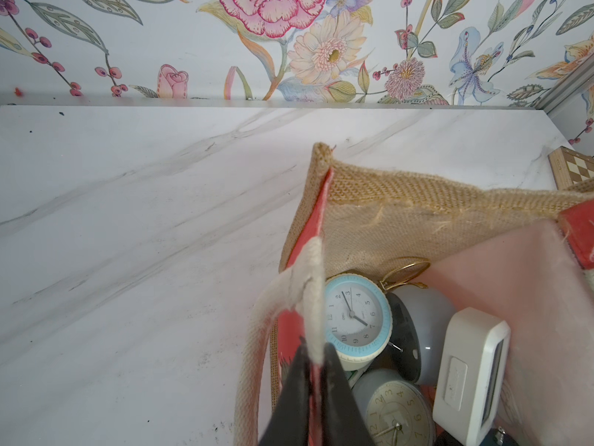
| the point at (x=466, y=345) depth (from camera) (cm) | 16.8 |
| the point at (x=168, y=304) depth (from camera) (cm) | 29.8 |
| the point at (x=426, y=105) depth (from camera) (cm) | 54.8 |
